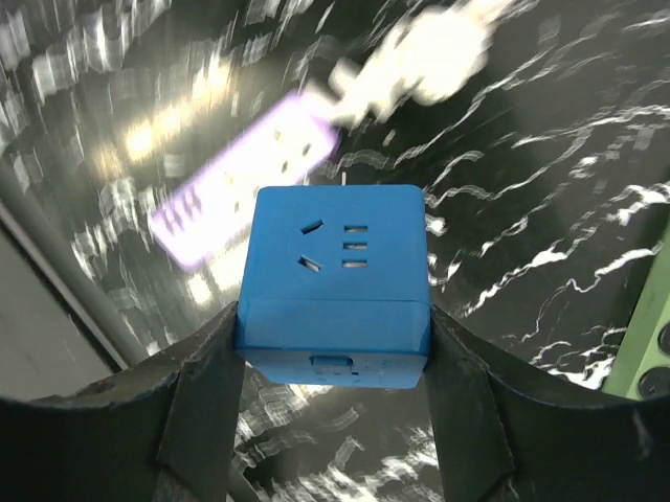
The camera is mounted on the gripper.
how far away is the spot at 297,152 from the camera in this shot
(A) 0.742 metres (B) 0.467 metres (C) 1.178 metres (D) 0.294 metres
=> D
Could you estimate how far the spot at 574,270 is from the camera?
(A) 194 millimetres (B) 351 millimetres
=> B
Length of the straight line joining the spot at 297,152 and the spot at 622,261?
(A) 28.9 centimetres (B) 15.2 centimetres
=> A
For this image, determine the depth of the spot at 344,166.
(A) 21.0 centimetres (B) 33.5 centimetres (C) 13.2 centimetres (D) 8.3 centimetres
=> B
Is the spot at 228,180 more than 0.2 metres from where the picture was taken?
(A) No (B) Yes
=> B
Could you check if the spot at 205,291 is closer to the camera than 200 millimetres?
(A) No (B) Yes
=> A
